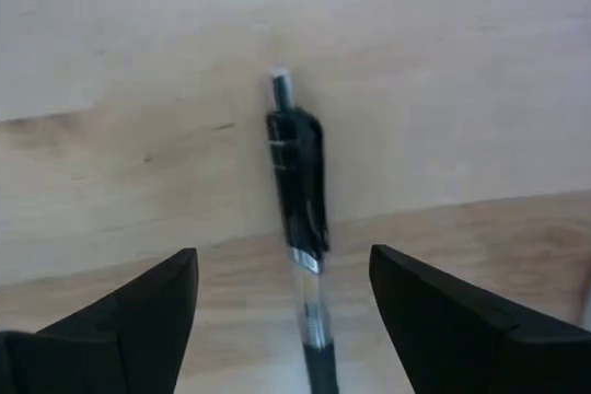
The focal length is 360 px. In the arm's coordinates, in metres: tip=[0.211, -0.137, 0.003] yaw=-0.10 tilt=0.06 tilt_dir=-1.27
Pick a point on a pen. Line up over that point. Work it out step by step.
Pen: at (296, 138)
Where the gripper would land: (277, 233)
Offset right in the picture ≈ 0.003 m
Offset up in the picture ≈ 0.037 m
Picture right, in the arm's axes = (cos(yaw), sin(yaw)) = (cos(-0.10), sin(-0.10)) = (0.995, -0.100)
Picture up, in the arm's axes = (-sin(yaw), cos(yaw)) = (0.100, 0.995)
Move = offset right × picture right + offset up × picture up = 0.003 × (0.995, -0.100) + 0.037 × (0.100, 0.995) = (0.007, 0.037) m
Goal = tip + move = (0.211, -0.137) + (0.007, 0.037) = (0.218, -0.100) m
Length of the move = √(0.007² + 0.037²) = 0.038 m
Lined up to begin with (within 0.02 m)? 0.038 ≥ 0.02, so no
